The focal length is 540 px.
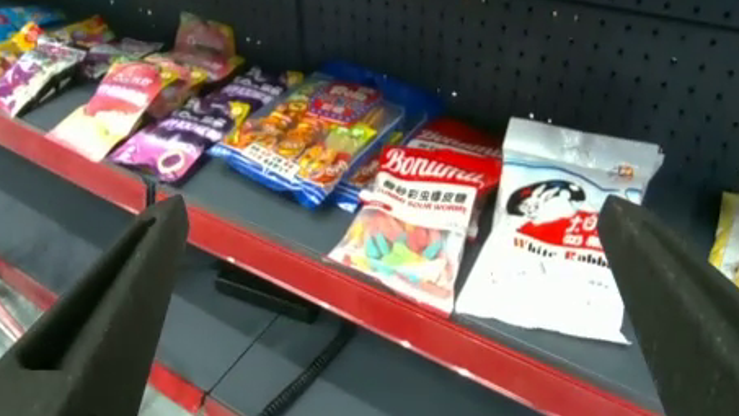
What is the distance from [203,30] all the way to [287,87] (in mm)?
212

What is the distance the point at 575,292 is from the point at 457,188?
0.142 meters

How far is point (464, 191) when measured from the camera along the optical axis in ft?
1.695

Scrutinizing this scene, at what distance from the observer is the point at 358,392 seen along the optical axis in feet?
2.809

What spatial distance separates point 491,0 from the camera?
597mm

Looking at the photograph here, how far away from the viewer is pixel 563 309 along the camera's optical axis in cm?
46.0

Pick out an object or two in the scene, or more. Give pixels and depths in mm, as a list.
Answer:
- white bag (557, 234): 493 mm

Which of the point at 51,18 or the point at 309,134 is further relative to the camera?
the point at 51,18

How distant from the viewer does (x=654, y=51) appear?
1.797 feet

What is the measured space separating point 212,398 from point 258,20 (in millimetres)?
596

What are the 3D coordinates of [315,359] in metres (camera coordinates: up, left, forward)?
(-0.257, 0.091, 0.892)

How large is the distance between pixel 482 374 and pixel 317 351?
484 millimetres

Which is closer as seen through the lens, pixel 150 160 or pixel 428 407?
pixel 150 160

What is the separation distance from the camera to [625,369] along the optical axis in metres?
0.434

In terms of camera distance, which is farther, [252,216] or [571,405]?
[252,216]

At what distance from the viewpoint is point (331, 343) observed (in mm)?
905

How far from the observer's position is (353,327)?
0.933m

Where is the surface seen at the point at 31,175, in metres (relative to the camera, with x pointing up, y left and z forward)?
(0.076, 0.796, 1.238)
